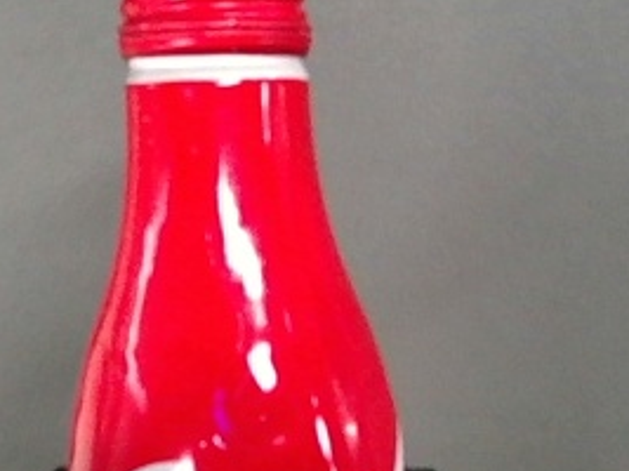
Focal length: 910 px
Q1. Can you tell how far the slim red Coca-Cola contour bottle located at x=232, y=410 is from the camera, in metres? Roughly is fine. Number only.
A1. 0.12

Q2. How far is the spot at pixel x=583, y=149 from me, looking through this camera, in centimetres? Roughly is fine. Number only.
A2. 30

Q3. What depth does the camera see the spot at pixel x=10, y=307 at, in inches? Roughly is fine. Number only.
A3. 11

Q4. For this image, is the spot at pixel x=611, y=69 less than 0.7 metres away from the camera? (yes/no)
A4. yes

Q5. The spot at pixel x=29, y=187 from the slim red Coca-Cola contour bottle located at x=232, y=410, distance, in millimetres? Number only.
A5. 187

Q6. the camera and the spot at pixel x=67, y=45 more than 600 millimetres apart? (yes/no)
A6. no

